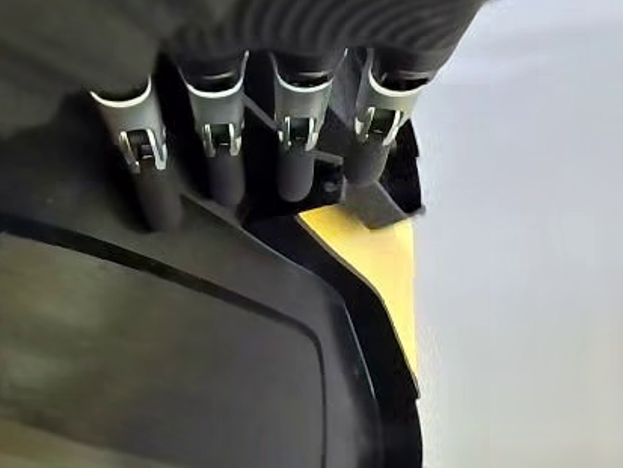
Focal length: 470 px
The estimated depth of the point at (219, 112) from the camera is 13.0 centimeters.
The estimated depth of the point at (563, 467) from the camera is 52.5 centimeters.
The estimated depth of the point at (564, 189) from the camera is 65.5 centimeters.
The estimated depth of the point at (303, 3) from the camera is 7.5 centimeters.
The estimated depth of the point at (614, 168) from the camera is 63.9 centimeters.
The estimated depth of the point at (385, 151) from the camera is 14.9 centimeters.
